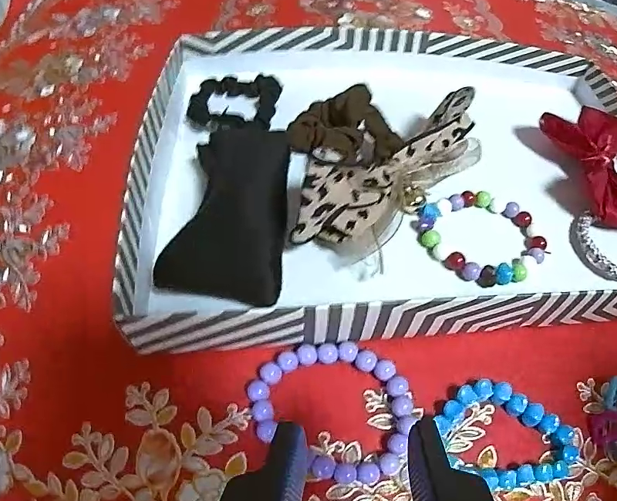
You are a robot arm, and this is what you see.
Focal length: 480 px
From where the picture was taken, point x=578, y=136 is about 27.1 centimetres away.
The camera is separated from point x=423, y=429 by 10.6 centimetres.
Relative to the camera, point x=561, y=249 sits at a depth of 24.7 centimetres.
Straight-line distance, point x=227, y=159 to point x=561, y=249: 19.2 centimetres.
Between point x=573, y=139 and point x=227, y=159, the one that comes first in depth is point x=227, y=159.
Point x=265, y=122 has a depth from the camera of 29.1 centimetres.
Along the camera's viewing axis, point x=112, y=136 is 30.5 centimetres out.
